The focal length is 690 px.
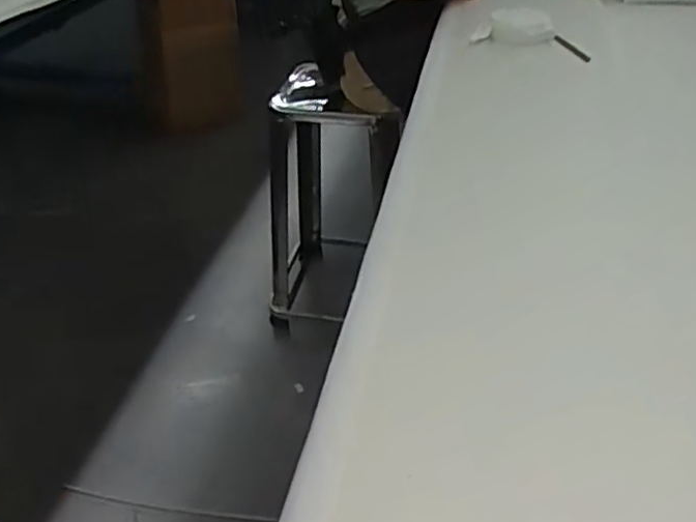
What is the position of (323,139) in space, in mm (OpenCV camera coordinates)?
(-54, -268, 1527)

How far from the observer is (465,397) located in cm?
47.4

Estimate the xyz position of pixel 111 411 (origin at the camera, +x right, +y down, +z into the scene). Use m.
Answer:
(-0.590, 0.376, 1.743)

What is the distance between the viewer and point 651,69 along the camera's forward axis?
1095mm

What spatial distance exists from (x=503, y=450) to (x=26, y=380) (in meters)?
1.579

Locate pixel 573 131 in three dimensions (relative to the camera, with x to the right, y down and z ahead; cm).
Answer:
(35.0, -20.2, 107.3)

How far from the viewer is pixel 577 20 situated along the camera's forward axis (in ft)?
3.836

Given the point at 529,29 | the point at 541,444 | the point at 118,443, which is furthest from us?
the point at 118,443

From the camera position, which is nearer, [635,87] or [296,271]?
[635,87]

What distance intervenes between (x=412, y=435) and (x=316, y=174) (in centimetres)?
127.1

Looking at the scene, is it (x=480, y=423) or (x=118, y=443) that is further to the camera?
(x=118, y=443)

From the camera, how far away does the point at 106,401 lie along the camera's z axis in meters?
1.761

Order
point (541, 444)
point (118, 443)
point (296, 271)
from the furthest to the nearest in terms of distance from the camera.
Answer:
point (296, 271) > point (118, 443) > point (541, 444)

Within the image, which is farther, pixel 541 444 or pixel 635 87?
pixel 635 87

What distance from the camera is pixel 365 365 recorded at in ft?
1.668

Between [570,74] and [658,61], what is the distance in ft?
0.492

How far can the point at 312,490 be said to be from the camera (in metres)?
0.427

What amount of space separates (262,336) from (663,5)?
46.56 inches

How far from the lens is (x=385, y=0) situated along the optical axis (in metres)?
1.254

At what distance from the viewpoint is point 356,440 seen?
45.5cm

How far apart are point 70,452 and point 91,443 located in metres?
0.049

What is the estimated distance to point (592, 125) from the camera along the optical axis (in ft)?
3.514

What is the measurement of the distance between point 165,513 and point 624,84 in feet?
3.702
